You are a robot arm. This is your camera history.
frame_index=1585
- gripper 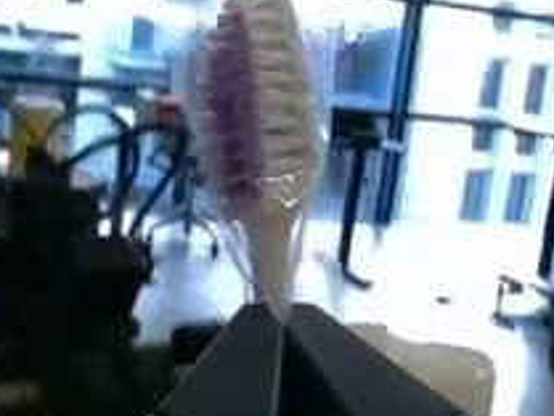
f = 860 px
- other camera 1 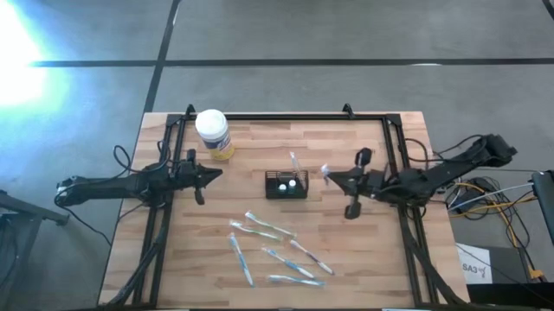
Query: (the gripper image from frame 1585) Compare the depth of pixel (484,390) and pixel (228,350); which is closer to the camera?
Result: It looks like pixel (228,350) is nearer.
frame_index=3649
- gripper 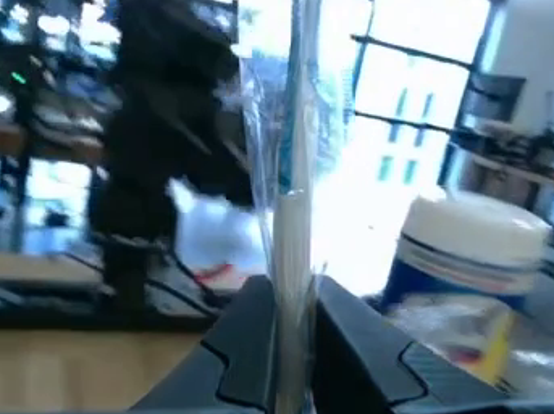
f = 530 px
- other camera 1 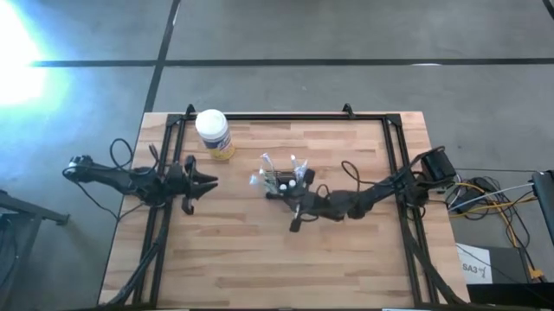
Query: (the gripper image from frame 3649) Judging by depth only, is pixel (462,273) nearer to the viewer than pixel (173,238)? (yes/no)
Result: yes
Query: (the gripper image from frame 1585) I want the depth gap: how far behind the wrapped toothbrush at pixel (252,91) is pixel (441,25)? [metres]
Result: 4.79 metres more distance.
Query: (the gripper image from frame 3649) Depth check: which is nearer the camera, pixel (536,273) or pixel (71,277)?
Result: Pixel (536,273) is closer.
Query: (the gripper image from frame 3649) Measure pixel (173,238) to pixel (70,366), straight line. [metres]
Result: Best guess: 0.16 metres.
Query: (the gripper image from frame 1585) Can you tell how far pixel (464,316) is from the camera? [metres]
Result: 3.97 metres or so.
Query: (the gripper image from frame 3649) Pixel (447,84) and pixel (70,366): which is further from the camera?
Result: It would be pixel (447,84).
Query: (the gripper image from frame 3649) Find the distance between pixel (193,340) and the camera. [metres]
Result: About 0.53 metres from the camera.
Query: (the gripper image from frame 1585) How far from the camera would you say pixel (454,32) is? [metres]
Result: The depth is 4.94 metres.
